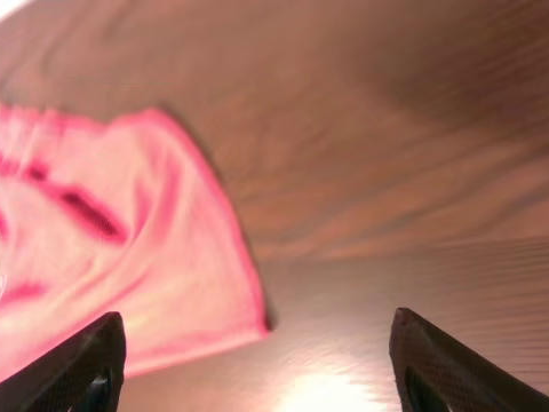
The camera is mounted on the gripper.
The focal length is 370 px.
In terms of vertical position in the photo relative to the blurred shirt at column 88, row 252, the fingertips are further down.
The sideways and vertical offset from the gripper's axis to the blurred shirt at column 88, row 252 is 16 centimetres to the left and 12 centimetres down.
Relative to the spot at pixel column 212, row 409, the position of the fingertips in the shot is higher.
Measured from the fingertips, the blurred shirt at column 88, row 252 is 30 centimetres away.
